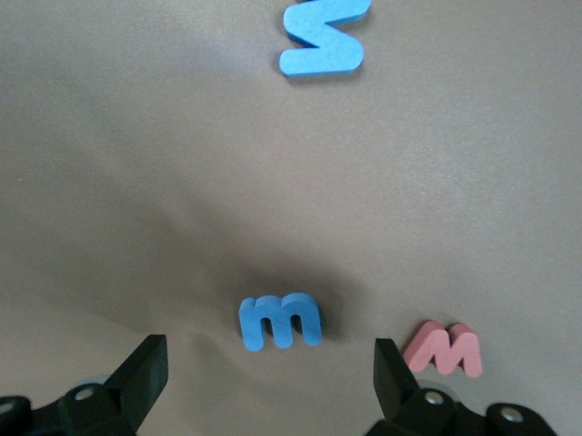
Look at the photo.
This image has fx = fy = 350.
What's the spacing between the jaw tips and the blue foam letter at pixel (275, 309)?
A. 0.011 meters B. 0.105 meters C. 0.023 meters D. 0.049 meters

C

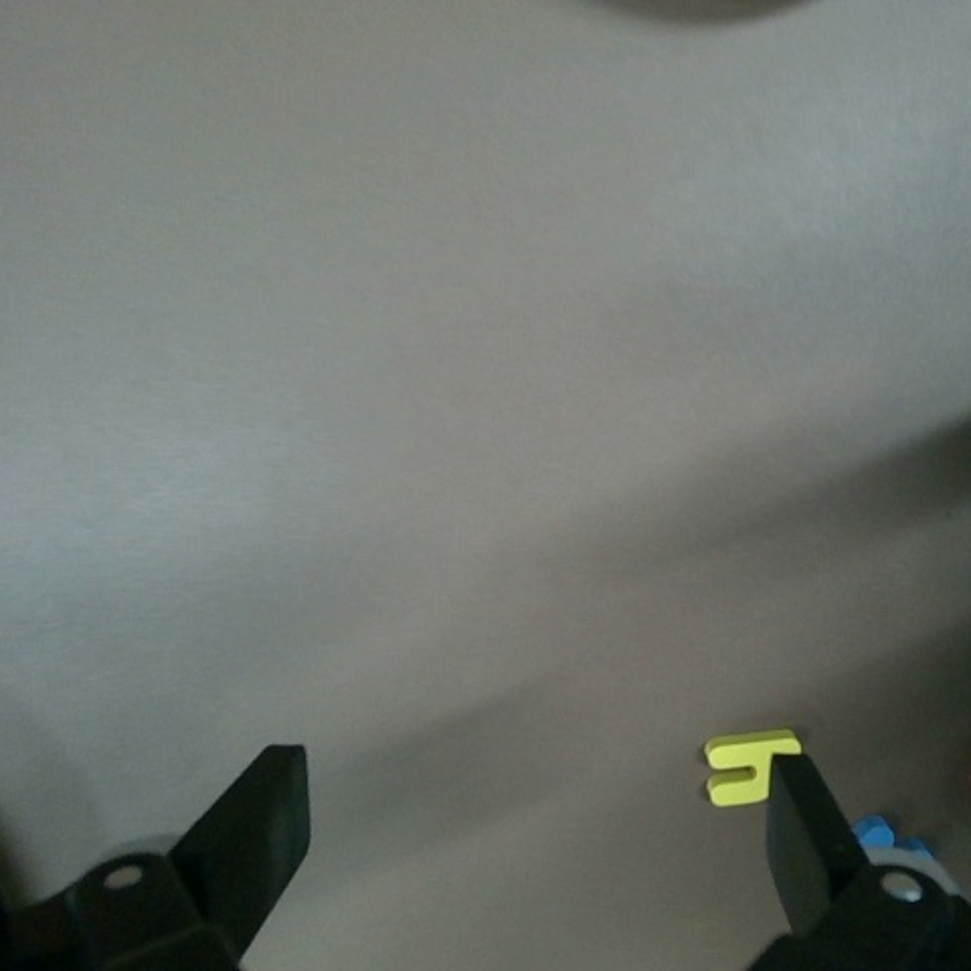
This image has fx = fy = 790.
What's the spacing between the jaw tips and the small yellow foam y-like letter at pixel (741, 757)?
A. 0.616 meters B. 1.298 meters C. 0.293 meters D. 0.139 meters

D

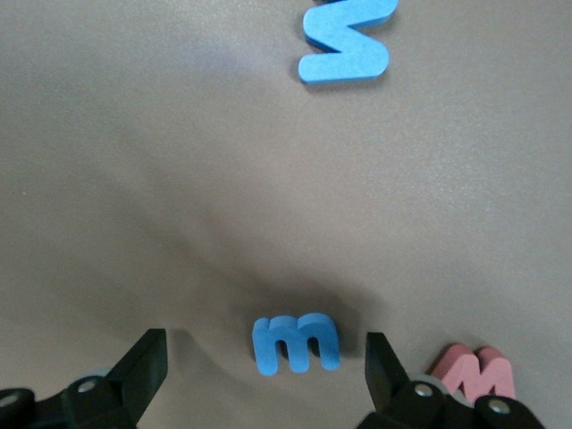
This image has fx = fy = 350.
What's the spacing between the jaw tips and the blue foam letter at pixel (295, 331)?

0.026 meters

